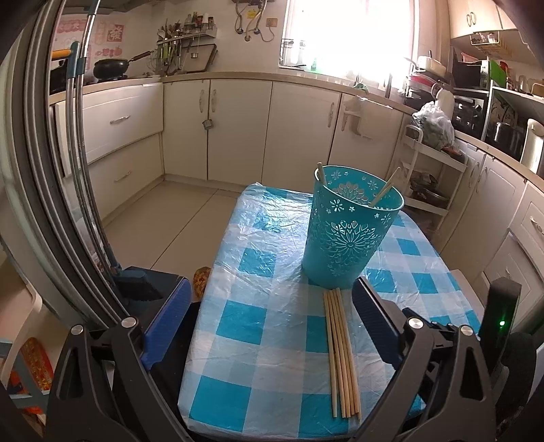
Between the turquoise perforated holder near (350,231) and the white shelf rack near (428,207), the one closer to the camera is the turquoise perforated holder.
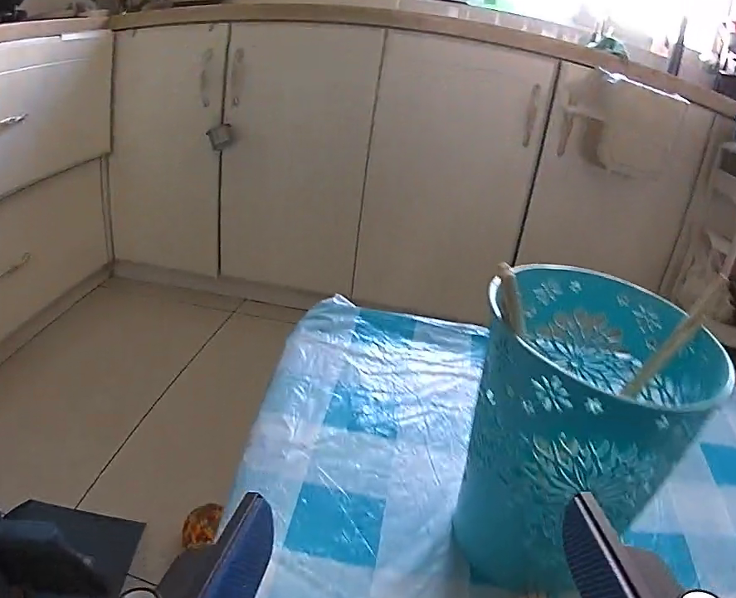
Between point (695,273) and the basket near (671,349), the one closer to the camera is the basket near (671,349).
